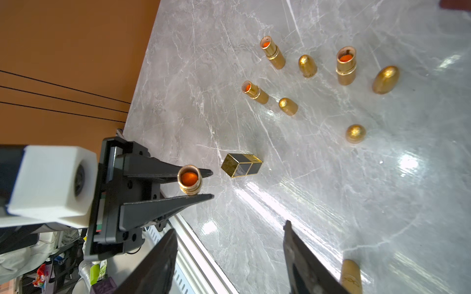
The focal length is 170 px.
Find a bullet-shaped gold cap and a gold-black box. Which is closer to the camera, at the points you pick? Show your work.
Bullet-shaped gold cap: at (386, 79), depth ≈ 16.6 cm
Gold-black box: at (239, 164), depth ≈ 21.6 cm
Compare the depths: 16.6 < 21.6
Answer: bullet-shaped gold cap
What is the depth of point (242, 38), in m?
0.316
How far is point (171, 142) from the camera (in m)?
0.422
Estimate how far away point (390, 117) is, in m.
0.187
